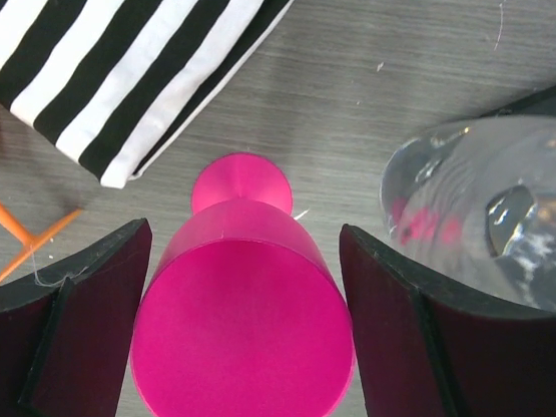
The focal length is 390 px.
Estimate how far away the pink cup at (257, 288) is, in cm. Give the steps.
Actual span: about 6.0 cm
Edge pixels: (148, 288), (337, 288)
Span in pixels = 337 - 148 = 189 px
Depth = focal length * actual span / span in pixels = 390 * 6.0 / 189 = 12.4 cm
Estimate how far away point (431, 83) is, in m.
0.271
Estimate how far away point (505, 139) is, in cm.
26.6
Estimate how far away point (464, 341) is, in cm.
6.4
